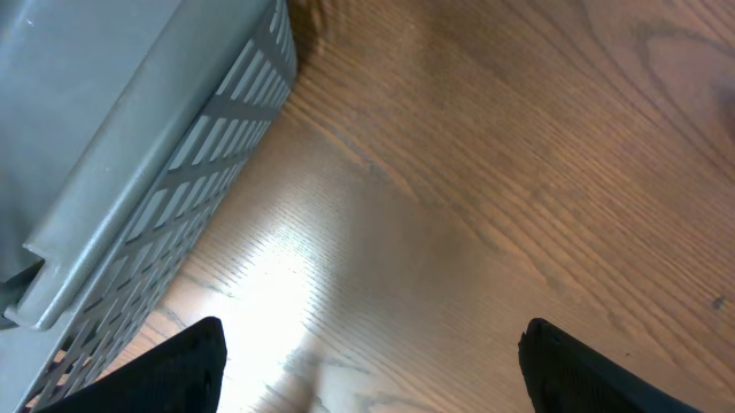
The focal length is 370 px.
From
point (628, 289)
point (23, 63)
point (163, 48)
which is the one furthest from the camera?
point (628, 289)

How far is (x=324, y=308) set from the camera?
392 millimetres

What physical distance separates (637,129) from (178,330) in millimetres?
517

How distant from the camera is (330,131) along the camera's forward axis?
0.365 metres

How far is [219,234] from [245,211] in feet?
0.117

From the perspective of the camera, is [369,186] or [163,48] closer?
[163,48]

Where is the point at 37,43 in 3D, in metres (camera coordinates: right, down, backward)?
(-0.302, -0.149, -0.335)

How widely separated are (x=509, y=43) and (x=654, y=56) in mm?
144

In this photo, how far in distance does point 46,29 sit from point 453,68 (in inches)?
14.73

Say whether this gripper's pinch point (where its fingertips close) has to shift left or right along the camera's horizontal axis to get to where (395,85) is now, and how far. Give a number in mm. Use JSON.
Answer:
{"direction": "right", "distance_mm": 25}

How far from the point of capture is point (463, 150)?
0.370m

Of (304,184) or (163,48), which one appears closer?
(163,48)

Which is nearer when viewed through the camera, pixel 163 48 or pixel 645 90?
pixel 163 48

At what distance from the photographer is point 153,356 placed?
0.072 metres

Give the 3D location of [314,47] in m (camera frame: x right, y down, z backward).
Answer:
(-0.053, -0.151, -0.353)

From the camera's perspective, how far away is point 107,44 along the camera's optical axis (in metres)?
0.337

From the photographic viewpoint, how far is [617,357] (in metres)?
0.407

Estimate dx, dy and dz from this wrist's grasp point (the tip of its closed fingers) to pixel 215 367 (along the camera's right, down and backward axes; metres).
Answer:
(-0.039, 0.008, 0.000)

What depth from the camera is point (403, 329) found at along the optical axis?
39.7 cm

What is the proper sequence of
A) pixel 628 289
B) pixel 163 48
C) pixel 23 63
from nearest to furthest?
pixel 163 48, pixel 23 63, pixel 628 289

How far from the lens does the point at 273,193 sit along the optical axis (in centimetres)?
37.3

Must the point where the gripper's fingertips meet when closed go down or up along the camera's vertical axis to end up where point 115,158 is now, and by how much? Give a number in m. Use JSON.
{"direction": "up", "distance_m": 0.048}

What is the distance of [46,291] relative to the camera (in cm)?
11.1

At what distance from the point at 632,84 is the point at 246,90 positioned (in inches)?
14.61

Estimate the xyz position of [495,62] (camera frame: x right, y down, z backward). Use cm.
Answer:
(12.1, -14.0, -35.8)

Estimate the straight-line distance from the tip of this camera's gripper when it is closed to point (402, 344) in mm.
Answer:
327

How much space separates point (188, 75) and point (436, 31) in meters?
0.299
